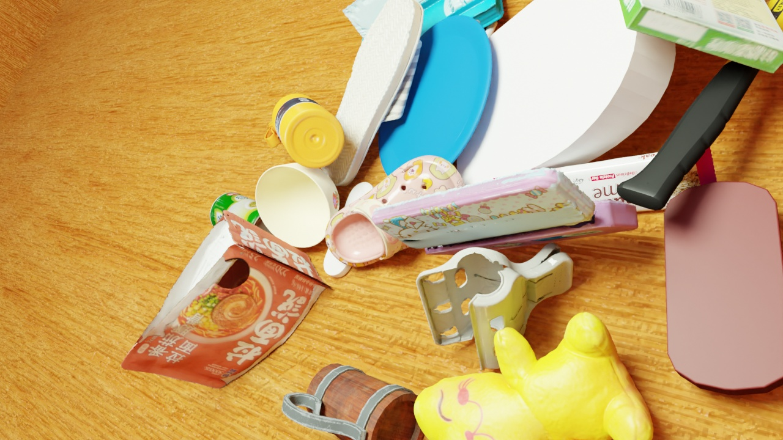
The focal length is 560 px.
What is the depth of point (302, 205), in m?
0.74
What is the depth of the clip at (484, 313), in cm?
52.6
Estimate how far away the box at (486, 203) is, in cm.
52.5
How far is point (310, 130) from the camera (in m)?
0.76
